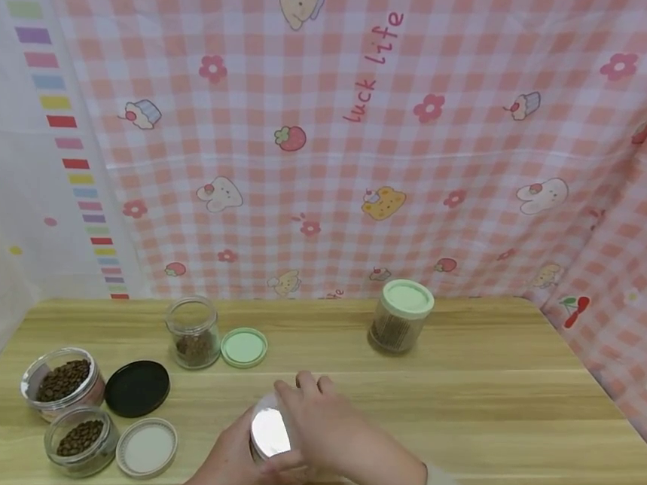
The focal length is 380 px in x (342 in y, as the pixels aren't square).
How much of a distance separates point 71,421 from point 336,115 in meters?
0.60

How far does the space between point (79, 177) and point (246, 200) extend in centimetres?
25.0

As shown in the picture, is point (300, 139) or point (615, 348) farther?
point (615, 348)

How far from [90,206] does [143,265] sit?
15.0cm

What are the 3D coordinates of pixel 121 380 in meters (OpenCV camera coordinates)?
(-0.328, 0.250, 0.574)

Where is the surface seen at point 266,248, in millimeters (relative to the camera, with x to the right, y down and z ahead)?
(-102, 11, 661)

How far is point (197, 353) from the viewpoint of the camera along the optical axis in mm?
605

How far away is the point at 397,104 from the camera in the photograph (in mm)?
507

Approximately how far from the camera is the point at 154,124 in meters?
0.47

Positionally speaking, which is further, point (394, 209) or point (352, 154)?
point (394, 209)

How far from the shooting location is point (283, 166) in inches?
21.62

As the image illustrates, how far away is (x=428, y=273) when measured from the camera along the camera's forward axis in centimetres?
75.7

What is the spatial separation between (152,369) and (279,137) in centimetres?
45.8

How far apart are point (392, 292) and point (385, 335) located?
8.7cm

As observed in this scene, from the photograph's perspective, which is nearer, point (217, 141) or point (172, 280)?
point (217, 141)

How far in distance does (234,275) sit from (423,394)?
0.39m

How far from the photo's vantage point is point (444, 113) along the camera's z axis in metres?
0.52

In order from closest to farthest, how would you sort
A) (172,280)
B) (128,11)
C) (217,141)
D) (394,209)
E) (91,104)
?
(128,11)
(91,104)
(217,141)
(394,209)
(172,280)

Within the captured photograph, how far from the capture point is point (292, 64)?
456 mm

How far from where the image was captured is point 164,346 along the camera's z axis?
63.3 centimetres

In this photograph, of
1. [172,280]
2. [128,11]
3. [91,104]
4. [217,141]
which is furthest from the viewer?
[172,280]

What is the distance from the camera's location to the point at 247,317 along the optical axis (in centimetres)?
68.9

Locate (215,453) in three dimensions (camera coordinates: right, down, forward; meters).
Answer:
(-0.128, 0.280, 0.436)
